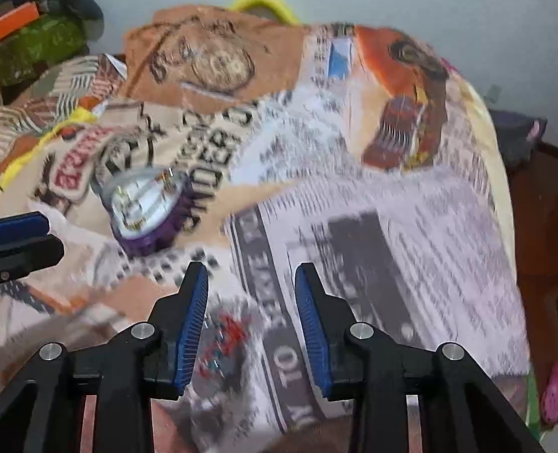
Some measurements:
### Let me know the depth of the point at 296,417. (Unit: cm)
about 16.4 cm

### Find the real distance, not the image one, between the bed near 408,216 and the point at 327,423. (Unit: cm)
about 21.3 cm

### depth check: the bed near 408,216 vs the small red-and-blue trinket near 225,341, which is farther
the bed

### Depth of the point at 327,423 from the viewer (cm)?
about 16.0 cm

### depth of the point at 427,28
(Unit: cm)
about 105.6 cm

